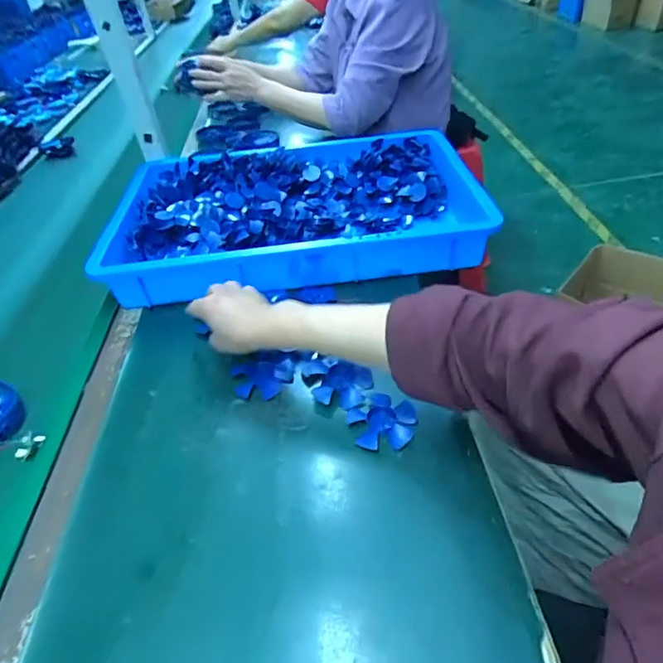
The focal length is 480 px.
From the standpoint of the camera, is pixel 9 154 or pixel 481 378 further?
pixel 9 154

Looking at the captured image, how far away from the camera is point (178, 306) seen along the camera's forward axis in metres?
0.68

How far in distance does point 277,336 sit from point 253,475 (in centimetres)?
14.1

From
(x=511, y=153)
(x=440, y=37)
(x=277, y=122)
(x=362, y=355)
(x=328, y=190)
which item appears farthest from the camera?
(x=511, y=153)

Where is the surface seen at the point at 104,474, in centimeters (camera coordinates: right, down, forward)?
(-22.9, 14.4, 47.9)

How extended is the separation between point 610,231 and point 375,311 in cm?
187.0

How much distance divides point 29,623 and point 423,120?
1.24 m

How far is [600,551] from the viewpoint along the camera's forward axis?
745 mm

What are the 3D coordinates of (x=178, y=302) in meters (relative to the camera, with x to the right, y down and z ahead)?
(-0.219, -0.041, 0.681)

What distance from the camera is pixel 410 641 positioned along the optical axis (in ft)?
1.16

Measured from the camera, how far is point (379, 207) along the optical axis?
0.83 metres

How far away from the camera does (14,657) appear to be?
0.37 metres

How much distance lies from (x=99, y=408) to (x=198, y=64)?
902mm

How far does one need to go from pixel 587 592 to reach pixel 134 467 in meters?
0.71

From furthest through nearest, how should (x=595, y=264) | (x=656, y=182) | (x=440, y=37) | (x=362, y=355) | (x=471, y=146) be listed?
(x=656, y=182), (x=471, y=146), (x=595, y=264), (x=440, y=37), (x=362, y=355)

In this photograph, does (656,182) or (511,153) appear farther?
(511,153)

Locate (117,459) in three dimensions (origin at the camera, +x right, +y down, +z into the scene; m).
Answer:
(-0.223, 0.134, 0.496)

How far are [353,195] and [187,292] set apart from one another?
0.36 m

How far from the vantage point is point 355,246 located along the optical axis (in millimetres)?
639

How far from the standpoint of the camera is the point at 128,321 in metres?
0.67

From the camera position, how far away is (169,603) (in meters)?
0.38

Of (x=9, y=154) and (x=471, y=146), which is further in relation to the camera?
(x=471, y=146)

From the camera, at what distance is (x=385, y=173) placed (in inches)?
32.84
